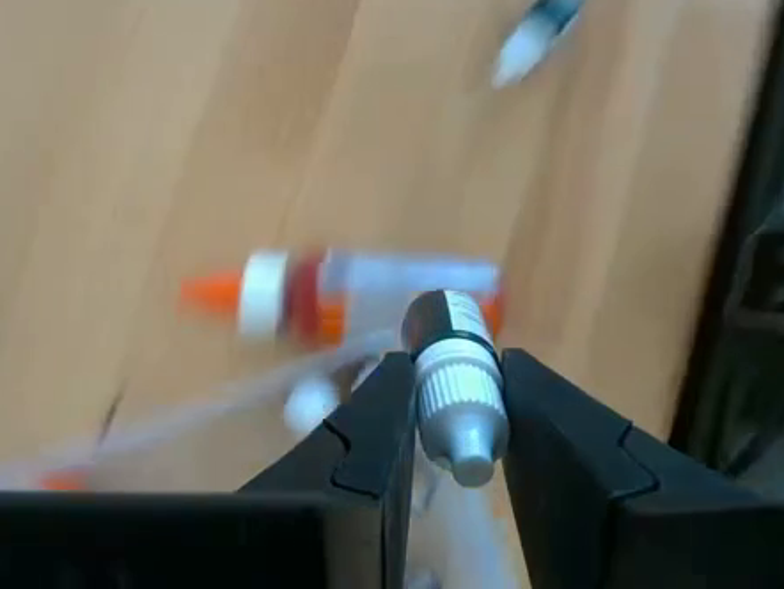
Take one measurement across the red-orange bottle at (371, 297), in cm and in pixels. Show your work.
Real size: about 12.6 cm
Edges: (183, 297), (501, 297)
Size in the image = 501 - 183 = 318 px
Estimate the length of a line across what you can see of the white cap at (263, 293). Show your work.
Real size: about 1.6 cm
Edges: (241, 291), (284, 295)
Size in the image = sqrt((284 - 241)^2 + (295 - 291)^2) = 43 px
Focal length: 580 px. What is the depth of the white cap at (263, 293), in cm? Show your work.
Depth = focal length * real size / size in the image = 580 * 1.6 / 43 = 21.6 cm
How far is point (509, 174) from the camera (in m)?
0.254
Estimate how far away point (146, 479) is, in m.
0.226
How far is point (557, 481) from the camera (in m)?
0.071
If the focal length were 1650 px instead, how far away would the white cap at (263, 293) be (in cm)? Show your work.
Depth = focal length * real size / size in the image = 1650 * 1.6 / 43 = 61.4 cm
